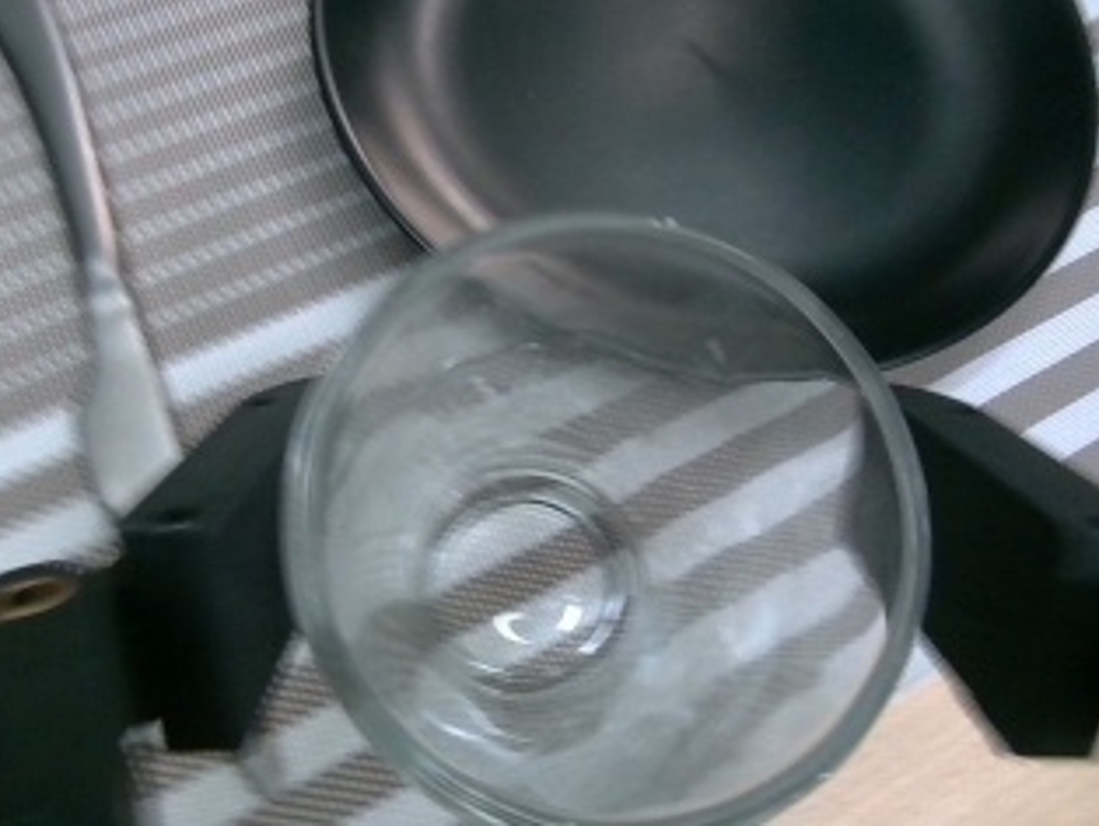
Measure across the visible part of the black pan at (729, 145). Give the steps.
Real span: about 18.6 cm
Opposite edges: (365, 175), (1093, 175)
Apparent span = 1093 - 365 = 728 px
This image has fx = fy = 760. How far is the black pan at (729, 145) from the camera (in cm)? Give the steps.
Depth = focal length * real span / apparent span = 760 * 18.6 / 728 = 19.4 cm
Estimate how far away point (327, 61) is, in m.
0.186
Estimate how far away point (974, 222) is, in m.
0.198
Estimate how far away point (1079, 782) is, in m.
0.176
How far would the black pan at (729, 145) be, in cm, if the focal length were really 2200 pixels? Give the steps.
Depth = focal length * real span / apparent span = 2200 * 18.6 / 728 = 56.2 cm
